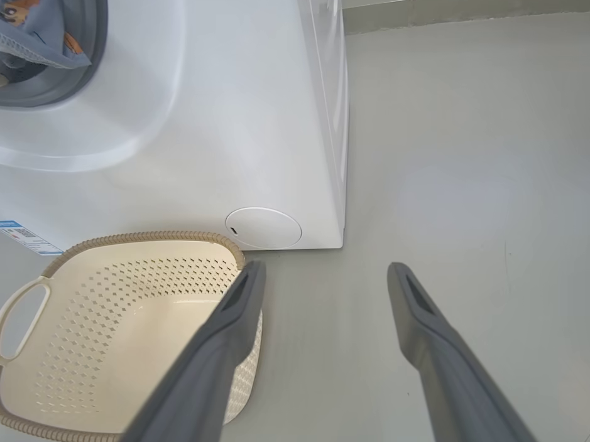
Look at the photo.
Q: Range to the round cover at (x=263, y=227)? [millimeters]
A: About 416 millimeters from the camera.
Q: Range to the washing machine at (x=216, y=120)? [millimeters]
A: About 282 millimeters from the camera.
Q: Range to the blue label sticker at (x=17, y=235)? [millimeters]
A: About 514 millimeters from the camera.
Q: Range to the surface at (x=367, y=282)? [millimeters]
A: About 412 millimeters from the camera.
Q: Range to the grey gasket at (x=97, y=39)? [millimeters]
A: About 253 millimeters from the camera.
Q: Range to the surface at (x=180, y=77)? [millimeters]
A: About 255 millimeters from the camera.
